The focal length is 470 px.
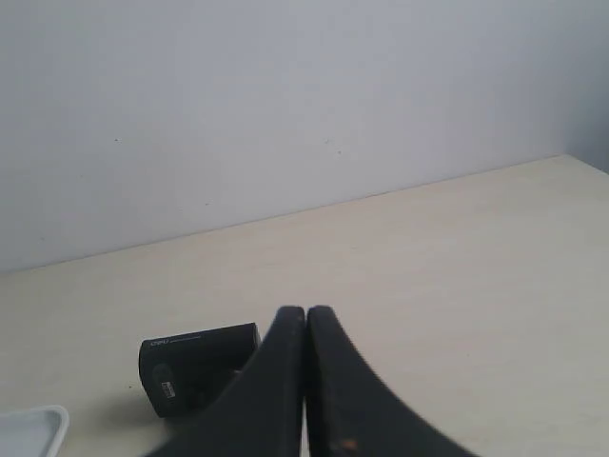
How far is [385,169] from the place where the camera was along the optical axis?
2.263 feet

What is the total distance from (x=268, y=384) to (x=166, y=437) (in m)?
0.346

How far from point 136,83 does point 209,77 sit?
0.302 ft

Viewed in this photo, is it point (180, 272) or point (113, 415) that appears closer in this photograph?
point (113, 415)

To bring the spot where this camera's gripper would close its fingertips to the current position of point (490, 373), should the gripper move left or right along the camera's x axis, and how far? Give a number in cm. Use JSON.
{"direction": "right", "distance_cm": 14.6}

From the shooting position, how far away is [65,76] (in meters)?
0.587

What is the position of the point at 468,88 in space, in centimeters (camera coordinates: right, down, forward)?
(22.5, -16.5, 64.2)

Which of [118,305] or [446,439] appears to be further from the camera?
[118,305]

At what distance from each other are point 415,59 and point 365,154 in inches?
5.61

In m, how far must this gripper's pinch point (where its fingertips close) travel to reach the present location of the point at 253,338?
0.261

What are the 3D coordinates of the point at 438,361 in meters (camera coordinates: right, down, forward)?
(0.112, 0.126, 0.393)

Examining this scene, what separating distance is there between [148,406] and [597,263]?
44.4cm

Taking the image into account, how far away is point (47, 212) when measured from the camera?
2.195 feet

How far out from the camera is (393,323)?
1.461 ft

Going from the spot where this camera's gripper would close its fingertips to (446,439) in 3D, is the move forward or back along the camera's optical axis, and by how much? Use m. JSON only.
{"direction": "back", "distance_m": 0.054}

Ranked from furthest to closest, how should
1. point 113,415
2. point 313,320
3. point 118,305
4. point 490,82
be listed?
point 490,82 → point 118,305 → point 113,415 → point 313,320

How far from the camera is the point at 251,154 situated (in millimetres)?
658

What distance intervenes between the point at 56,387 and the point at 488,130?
2.025 ft

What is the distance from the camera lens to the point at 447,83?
636 mm

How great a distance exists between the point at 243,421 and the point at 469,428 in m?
0.317

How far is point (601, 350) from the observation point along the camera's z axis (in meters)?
0.373

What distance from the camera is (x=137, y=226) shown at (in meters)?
0.693

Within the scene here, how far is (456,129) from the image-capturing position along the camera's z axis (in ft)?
2.195

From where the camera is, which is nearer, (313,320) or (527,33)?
(313,320)

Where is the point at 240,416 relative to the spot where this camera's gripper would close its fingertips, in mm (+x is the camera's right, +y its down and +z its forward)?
(-11, -3, -50)

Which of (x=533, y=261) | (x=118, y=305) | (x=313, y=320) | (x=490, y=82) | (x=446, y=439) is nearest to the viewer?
(x=446, y=439)

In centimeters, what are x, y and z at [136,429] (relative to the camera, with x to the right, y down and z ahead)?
(-13.6, 18.0, 38.7)
